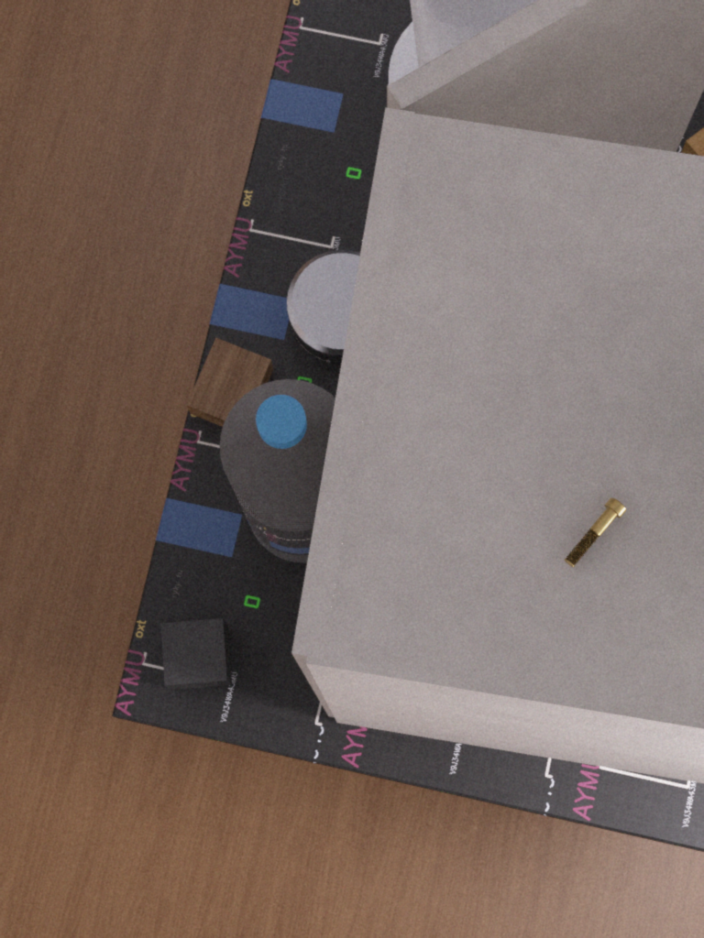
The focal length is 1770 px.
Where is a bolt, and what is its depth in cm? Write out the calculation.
Location: (596, 530)
Opposite edges: (568, 563), (619, 502)
Size in pixels = √((619 - 568)² + (563 - 502)²) = 80 px
Real size ≈ 3.6 cm
Distance from the camera = focal length × real size / size in pixels = 1770 × 3.6 / 80 = 79.7 cm
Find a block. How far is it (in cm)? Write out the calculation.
Location: (226, 380)
Opposite edges: (214, 422), (246, 350)
Size in pixels = √((246 - 214)² + (422 - 350)²) = 79 px
Real size ≈ 6.1 cm
Distance from the camera = focal length × real size / size in pixels = 1770 × 6.1 / 79 = 136.7 cm
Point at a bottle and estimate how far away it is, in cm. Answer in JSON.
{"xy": [279, 461], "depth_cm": 109.1}
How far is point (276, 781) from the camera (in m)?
2.028
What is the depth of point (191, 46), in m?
2.202
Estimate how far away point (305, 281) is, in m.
1.366
